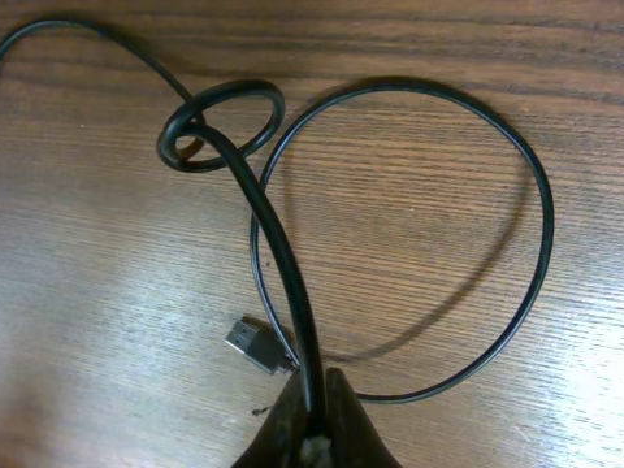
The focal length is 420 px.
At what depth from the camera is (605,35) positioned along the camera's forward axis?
0.414ft

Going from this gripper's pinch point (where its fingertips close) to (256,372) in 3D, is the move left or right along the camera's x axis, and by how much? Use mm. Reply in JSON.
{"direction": "left", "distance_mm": 31}

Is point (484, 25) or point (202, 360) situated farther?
point (202, 360)

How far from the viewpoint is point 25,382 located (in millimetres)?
298

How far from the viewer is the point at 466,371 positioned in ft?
0.57

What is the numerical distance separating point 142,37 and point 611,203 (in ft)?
0.64

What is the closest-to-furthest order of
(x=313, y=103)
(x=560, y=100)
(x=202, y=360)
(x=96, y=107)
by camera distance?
(x=560, y=100) < (x=313, y=103) < (x=96, y=107) < (x=202, y=360)

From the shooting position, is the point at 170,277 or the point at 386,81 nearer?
the point at 386,81

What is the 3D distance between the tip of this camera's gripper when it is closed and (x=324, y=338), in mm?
105

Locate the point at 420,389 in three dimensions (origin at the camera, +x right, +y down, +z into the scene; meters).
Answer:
(0.050, 0.071, 0.190)

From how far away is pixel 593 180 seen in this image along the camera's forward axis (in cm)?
14.0

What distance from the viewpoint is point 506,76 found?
139 mm

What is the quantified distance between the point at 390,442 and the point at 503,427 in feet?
0.18

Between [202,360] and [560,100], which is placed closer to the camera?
[560,100]

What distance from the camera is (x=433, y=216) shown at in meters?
0.16

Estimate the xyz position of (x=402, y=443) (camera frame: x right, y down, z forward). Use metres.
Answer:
(0.044, 0.102, 0.204)

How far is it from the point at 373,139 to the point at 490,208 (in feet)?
0.17

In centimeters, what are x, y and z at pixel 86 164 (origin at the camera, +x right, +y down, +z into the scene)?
(-11.3, -3.5, 21.4)

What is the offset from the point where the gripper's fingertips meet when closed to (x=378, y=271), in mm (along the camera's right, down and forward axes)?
(26, -19, 83)

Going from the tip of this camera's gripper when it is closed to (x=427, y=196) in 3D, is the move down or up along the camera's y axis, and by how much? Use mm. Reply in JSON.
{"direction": "up", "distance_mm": 49}

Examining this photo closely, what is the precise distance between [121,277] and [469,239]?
0.18m

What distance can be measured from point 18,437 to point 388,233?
33.7 cm

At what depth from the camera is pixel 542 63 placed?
0.13 meters

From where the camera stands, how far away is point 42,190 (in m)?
0.23

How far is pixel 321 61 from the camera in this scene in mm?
158

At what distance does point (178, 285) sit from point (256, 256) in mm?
52

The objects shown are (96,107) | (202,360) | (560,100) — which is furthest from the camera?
(202,360)
